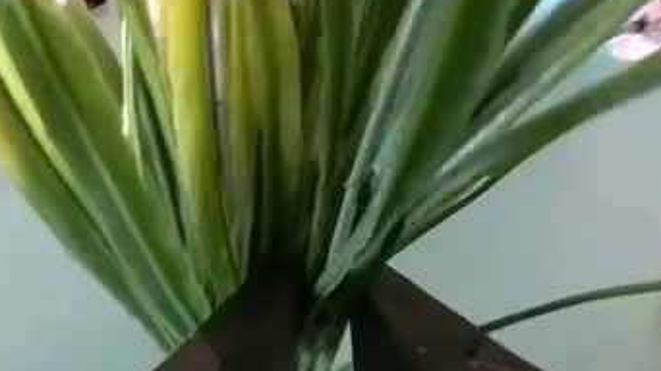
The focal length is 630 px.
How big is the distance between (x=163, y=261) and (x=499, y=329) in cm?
26.9

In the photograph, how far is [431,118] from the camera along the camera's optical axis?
3.59 inches

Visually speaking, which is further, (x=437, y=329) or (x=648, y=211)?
(x=648, y=211)

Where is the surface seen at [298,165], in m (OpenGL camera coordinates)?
(-0.005, 0.003, -0.098)

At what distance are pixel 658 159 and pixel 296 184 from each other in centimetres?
43.0

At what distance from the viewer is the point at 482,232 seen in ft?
1.272

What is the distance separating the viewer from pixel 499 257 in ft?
1.231

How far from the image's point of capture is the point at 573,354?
0.333 metres

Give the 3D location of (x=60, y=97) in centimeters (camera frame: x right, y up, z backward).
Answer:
(-4.0, 1.3, -8.9)

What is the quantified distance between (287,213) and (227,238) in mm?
11

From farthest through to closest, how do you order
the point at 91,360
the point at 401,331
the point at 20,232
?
the point at 20,232
the point at 91,360
the point at 401,331

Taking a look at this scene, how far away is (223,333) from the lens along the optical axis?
0.075 m

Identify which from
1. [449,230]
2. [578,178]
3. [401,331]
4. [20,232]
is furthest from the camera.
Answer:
[578,178]

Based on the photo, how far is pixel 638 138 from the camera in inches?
18.83

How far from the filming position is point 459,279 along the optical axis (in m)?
0.360

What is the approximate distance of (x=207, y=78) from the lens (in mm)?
92

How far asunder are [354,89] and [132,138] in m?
0.036

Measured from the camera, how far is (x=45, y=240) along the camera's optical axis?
0.343 metres

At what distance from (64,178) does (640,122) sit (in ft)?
1.588

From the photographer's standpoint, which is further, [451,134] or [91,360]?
[91,360]

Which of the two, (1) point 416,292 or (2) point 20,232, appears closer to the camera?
(1) point 416,292

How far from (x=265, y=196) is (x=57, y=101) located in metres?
0.035

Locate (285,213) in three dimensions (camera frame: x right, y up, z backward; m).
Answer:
(-0.008, -0.004, -0.101)
